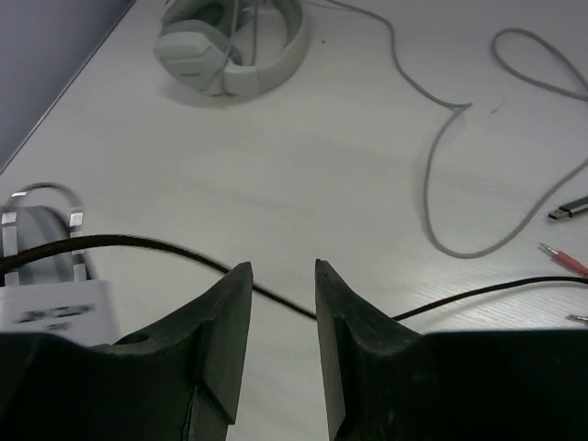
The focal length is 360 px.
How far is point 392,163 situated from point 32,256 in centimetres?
34.7

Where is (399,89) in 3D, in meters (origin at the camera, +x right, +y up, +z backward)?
(0.126, 0.163, -0.440)

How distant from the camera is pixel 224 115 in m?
0.494

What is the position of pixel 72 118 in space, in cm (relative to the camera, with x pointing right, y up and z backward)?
(-35.8, 16.8, -57.5)

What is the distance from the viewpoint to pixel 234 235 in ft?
1.357

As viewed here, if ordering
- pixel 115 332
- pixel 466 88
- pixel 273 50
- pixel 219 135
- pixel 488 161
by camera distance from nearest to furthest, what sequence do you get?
pixel 115 332 → pixel 488 161 → pixel 466 88 → pixel 219 135 → pixel 273 50

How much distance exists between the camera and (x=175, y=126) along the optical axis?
1.672ft

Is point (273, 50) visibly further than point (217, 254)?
Yes

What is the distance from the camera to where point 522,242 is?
334mm

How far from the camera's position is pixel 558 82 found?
0.392 m

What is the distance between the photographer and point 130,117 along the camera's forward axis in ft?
1.772

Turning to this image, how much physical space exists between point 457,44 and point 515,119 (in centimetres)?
13.2

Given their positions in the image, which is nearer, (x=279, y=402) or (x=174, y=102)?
(x=279, y=402)

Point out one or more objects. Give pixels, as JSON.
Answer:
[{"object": "thin black cable", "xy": [276, 299]}]

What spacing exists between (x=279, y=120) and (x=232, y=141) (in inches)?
2.62

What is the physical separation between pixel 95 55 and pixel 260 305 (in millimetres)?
560

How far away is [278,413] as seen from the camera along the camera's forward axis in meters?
0.326

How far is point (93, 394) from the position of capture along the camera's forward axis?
41 mm
